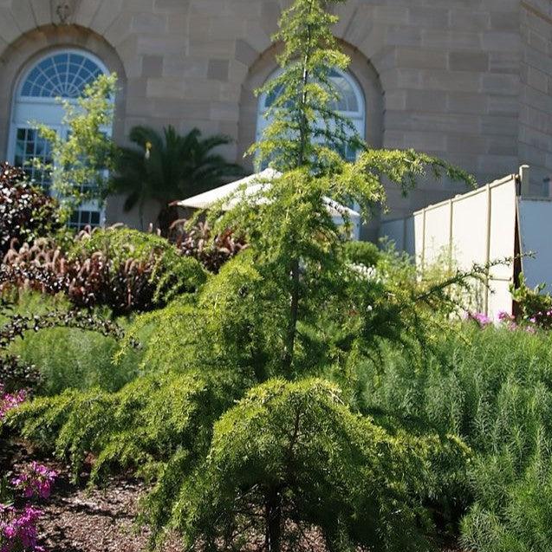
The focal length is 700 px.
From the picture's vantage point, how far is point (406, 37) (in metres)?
17.5

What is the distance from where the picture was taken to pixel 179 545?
9.77 ft

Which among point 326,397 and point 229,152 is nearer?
point 326,397

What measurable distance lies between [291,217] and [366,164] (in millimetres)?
319

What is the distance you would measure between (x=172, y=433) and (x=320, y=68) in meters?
1.49

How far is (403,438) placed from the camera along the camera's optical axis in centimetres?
223

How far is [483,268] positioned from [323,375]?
2.40ft

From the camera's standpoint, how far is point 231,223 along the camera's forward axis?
2.50m

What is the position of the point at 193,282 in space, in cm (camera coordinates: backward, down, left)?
(-271, 3, 32)

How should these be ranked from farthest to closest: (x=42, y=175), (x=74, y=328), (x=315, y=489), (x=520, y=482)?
(x=42, y=175) > (x=74, y=328) > (x=520, y=482) > (x=315, y=489)

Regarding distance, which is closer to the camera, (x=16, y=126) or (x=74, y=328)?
(x=74, y=328)

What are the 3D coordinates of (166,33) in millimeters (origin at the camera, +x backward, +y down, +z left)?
(-17427, -6071, 2732)

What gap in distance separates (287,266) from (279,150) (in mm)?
549

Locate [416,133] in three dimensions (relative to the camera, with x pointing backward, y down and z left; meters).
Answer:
(-17.34, -3.54, -3.50)

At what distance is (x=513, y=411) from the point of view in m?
3.62

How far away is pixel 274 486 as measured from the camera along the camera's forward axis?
2330 mm

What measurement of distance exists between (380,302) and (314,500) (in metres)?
0.71

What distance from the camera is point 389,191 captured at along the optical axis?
658 inches

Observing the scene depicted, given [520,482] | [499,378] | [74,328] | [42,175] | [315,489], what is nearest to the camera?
[315,489]

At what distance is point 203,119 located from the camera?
17379 millimetres

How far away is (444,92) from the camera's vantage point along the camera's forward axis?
17453 millimetres

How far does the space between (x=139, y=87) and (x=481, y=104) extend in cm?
858

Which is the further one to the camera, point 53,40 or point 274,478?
point 53,40
